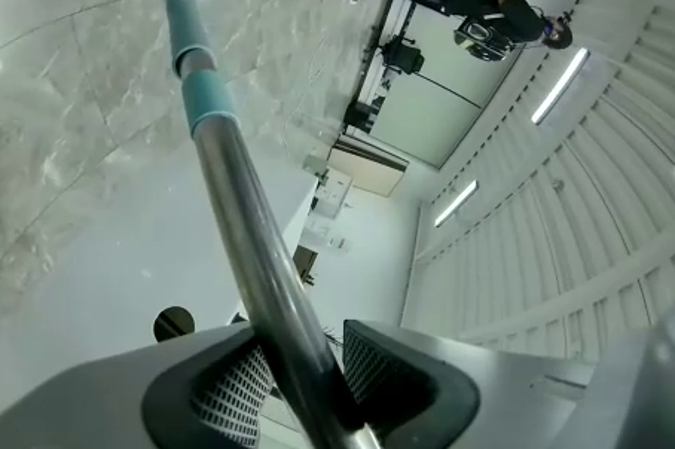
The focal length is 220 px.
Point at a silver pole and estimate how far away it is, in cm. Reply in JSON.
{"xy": [309, 376], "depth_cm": 8.5}
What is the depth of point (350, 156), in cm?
502.6
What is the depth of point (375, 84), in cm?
417.4
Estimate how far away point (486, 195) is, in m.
3.069
